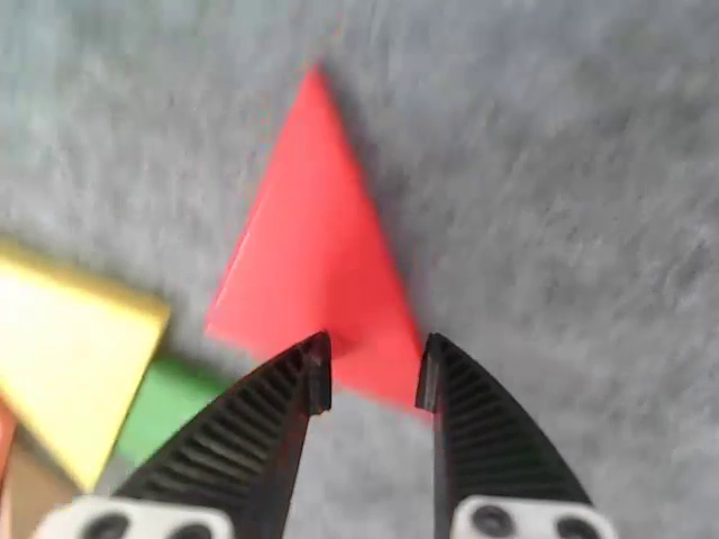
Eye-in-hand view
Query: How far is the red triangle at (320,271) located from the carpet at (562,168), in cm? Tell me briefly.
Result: Roughly 5.8 cm in a straight line.
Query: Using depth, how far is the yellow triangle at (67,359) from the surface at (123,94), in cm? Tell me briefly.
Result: Somewhere around 6.9 cm.
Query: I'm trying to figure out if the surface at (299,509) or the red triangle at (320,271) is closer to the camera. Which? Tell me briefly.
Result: The red triangle at (320,271) is closer to the camera.
